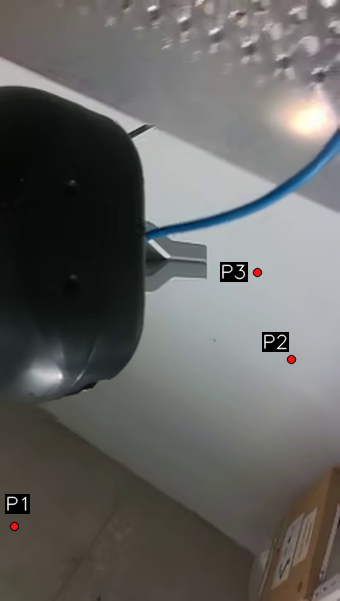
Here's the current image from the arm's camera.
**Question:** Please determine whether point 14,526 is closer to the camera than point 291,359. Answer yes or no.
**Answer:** No

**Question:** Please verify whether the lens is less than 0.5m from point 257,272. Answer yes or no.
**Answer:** No

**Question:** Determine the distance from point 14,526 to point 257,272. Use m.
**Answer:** 1.62m

